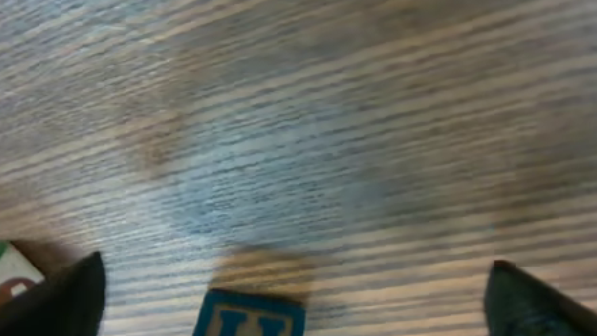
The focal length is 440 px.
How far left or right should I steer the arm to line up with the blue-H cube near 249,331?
left: 0.5 in
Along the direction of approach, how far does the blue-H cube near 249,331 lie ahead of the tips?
0.6 in
